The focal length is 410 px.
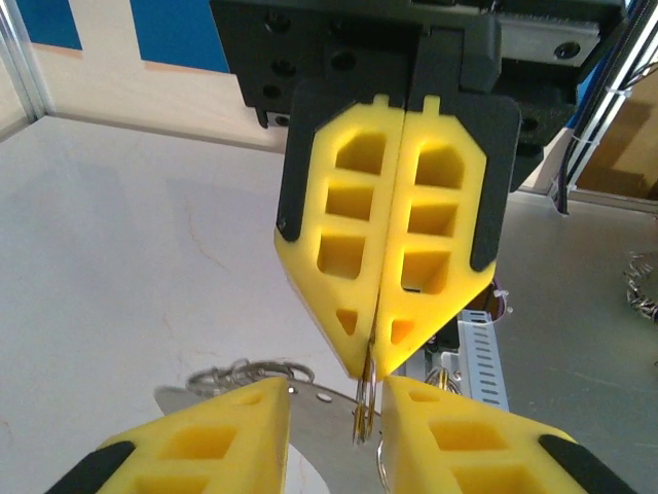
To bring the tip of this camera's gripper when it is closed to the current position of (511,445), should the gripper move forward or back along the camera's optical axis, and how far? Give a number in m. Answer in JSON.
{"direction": "back", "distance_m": 0.032}

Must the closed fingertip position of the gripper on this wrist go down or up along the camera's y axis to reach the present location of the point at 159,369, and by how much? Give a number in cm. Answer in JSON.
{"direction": "down", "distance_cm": 9.4}

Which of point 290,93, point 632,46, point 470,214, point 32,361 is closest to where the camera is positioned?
point 470,214

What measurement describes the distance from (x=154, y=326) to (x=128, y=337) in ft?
0.095

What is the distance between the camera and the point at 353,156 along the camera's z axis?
0.098 m

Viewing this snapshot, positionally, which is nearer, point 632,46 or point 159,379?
point 159,379

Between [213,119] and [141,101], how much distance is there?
14.5 cm

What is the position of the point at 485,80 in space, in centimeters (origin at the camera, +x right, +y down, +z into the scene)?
(3.5, -3.7, 9.0)

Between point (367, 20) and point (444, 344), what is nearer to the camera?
point (367, 20)

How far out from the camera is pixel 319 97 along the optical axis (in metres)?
0.093

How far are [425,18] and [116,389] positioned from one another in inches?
17.05

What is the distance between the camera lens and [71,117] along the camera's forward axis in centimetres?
81.6

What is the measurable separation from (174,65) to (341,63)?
73.6cm

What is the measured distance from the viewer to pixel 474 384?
442mm

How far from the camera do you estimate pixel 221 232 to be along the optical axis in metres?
0.590

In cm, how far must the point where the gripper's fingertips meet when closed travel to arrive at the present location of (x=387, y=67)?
7.8

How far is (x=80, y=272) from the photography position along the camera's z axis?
508mm

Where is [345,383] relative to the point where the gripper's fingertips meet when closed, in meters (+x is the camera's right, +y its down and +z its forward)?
(0.016, 0.110, 0.335)

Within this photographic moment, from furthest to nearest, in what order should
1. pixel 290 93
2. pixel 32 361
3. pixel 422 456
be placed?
pixel 32 361 > pixel 290 93 > pixel 422 456

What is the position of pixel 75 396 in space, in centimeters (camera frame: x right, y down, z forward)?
(-24.8, 14.7, 39.1)

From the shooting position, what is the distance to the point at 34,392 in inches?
15.32

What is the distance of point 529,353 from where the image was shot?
1.576 feet

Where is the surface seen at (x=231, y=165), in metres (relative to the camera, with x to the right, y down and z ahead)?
(-0.175, -0.145, 0.725)

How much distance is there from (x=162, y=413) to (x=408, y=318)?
0.375 meters

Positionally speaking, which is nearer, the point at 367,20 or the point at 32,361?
the point at 367,20

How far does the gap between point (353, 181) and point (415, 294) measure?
0.096 ft

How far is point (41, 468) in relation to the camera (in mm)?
343
